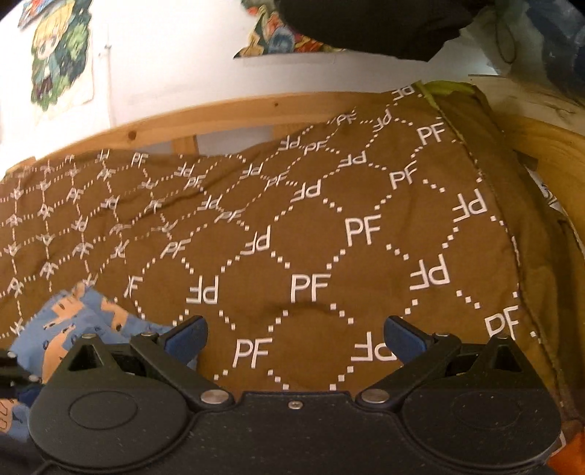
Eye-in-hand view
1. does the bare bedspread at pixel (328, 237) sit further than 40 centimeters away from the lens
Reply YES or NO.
NO
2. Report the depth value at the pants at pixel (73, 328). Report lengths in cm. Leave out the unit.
20.2
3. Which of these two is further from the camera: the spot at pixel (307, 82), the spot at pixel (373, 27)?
spot at pixel (307, 82)
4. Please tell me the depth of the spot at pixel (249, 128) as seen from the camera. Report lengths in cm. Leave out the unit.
45.6
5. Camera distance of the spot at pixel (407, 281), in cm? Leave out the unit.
20.6
